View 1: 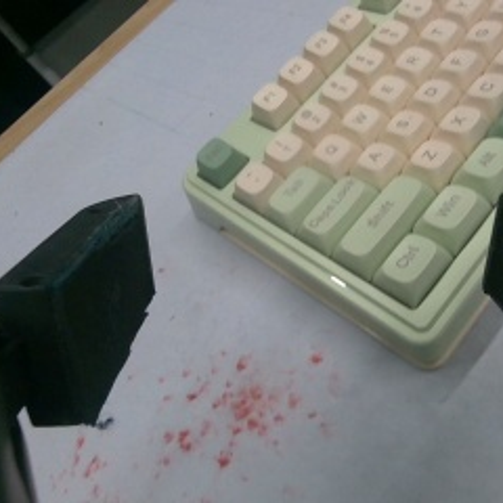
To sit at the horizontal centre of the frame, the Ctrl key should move left.
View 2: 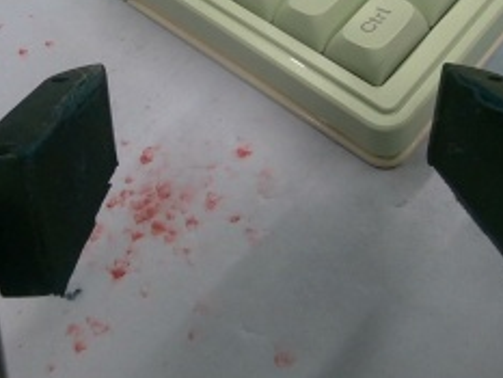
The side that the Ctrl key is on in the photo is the right.
